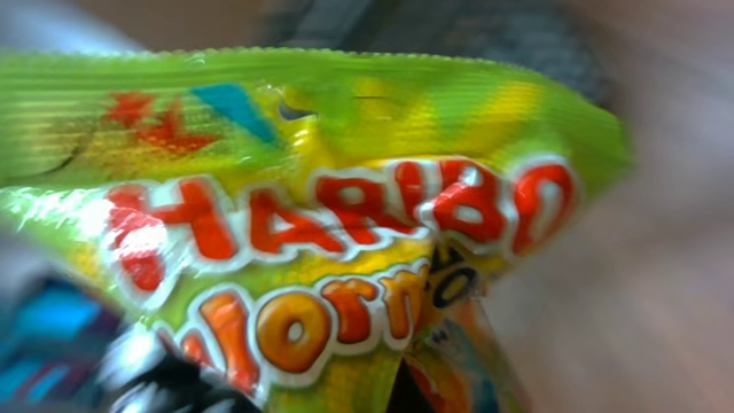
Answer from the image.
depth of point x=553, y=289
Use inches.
Roughly 13.8 in.
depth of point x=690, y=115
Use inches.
Roughly 12.5 in.
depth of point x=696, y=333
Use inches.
Roughly 10.2 in.
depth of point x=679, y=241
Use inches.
Roughly 11.4 in.
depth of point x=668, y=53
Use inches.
Roughly 14.0 in.
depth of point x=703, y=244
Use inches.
Roughly 10.9 in.
